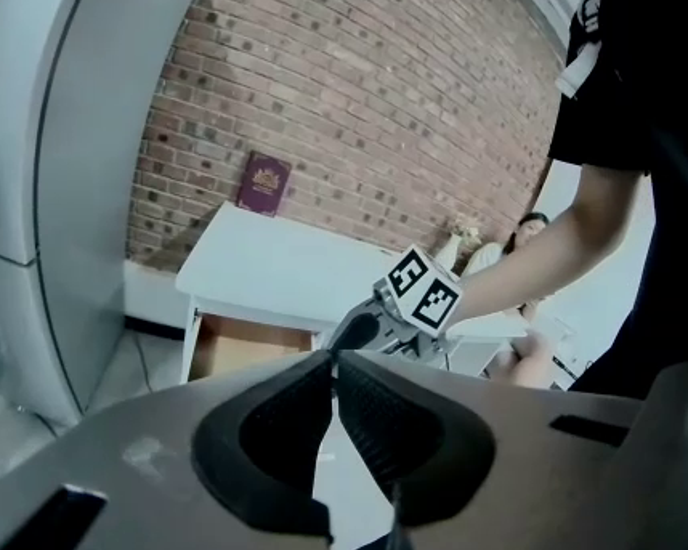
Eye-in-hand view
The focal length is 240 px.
the point at column 307, row 210 to the table near column 284, row 266 depth separation: 35 centimetres
the point at column 533, row 119 to the point at column 198, row 217 depth separation: 25 centimetres
the point at column 417, row 124 to the point at column 385, row 326 depth separation: 57 centimetres
camera depth of the point at column 170, row 350: 97 centimetres
range to the point at column 400, row 143: 92 centimetres
distance from the point at column 170, row 350 to the point at column 533, row 119: 232 centimetres
3D distance between the point at column 400, row 143 and the table near column 284, row 266: 73 centimetres
